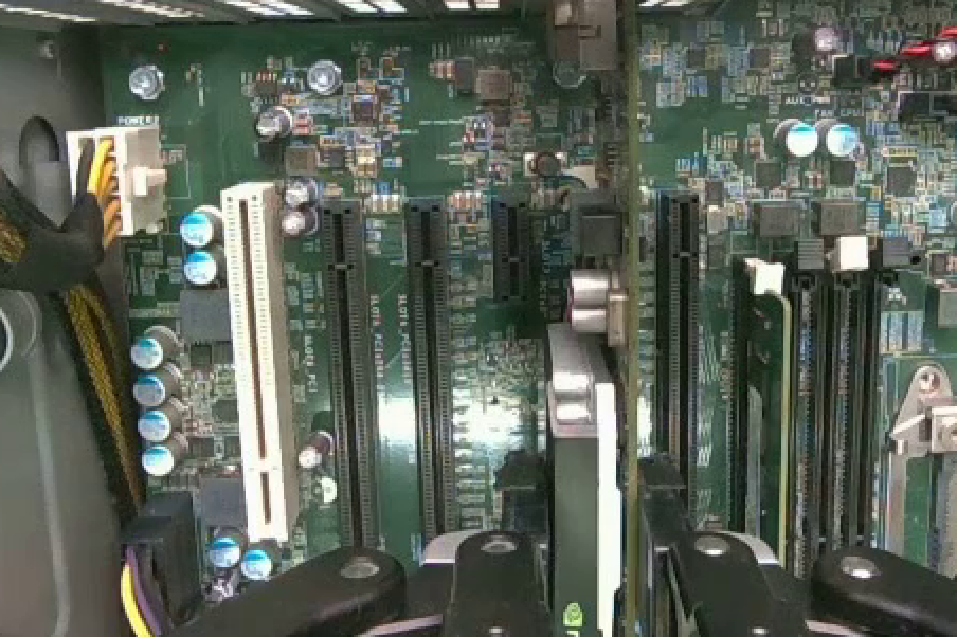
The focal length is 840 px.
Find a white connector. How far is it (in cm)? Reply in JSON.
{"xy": [142, 178], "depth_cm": 18.3}
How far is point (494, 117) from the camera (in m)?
0.203
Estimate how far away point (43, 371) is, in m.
0.180
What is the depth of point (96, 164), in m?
0.172
